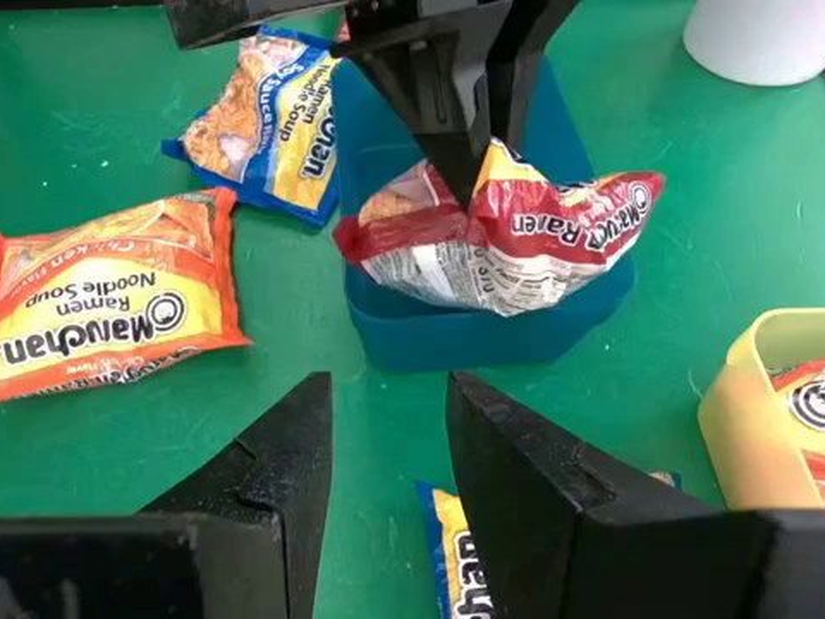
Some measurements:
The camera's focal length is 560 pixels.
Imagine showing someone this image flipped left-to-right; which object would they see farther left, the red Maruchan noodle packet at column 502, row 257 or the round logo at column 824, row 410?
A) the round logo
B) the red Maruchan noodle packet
A

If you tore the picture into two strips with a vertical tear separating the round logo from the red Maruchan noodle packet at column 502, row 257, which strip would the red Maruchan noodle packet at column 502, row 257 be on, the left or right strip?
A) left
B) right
A

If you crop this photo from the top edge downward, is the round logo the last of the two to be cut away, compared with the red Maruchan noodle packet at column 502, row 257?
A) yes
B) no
A

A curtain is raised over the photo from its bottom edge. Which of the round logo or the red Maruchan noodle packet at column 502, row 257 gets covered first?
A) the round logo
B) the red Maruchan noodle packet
A

